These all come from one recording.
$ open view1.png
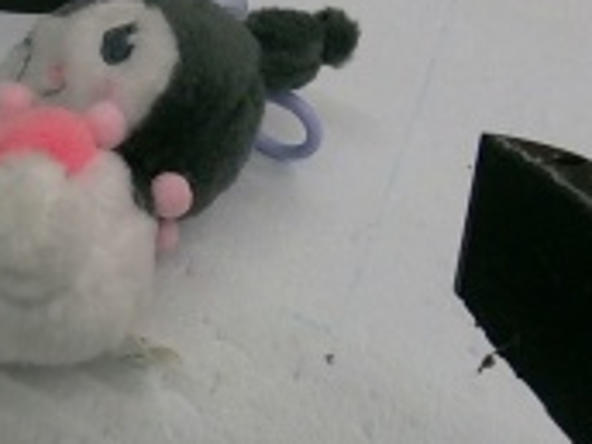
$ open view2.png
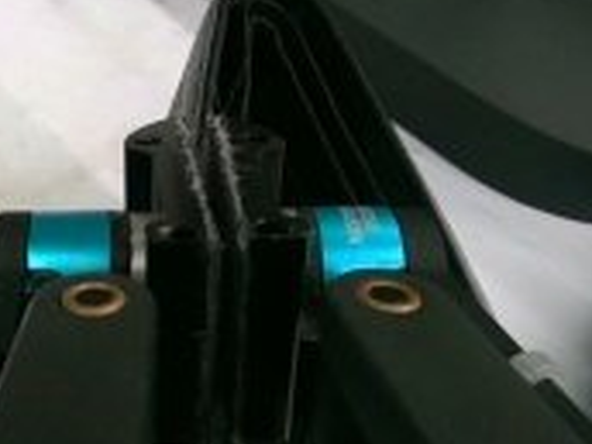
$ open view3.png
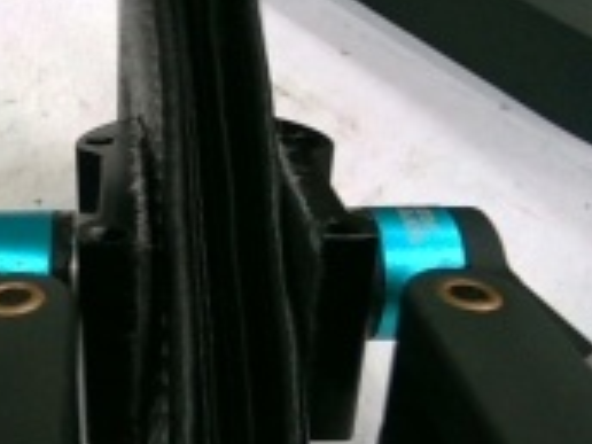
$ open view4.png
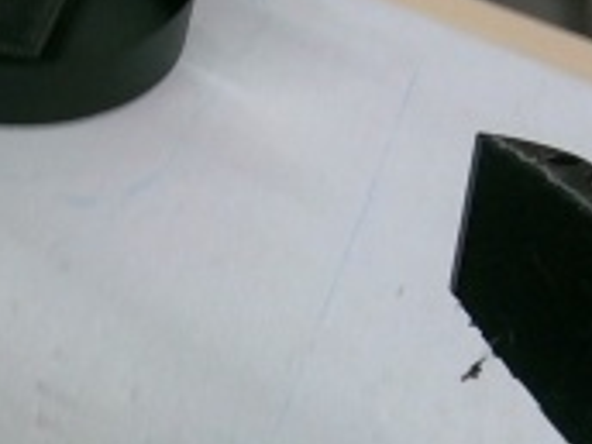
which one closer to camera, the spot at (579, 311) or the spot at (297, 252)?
spot at (579, 311)
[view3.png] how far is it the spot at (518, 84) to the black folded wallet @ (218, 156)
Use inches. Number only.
6.5
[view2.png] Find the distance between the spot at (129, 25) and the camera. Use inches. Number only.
11.3
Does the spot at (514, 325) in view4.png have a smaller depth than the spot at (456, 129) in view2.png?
yes
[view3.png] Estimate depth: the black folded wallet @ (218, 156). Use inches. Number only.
3.6
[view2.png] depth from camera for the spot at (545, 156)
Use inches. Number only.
10.1
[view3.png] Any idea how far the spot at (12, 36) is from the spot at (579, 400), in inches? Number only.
8.2
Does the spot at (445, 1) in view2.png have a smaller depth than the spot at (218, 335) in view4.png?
no
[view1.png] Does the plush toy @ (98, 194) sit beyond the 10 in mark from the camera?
no
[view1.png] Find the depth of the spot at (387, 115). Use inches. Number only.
9.9
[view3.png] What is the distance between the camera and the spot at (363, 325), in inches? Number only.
3.7
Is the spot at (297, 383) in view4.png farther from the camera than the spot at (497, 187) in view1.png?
yes
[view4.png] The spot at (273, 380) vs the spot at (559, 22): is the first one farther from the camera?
no
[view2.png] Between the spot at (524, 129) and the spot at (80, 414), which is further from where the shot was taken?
spot at (524, 129)
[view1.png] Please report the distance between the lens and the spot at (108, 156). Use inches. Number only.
6.0
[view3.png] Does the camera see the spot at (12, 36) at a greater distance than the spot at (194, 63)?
yes
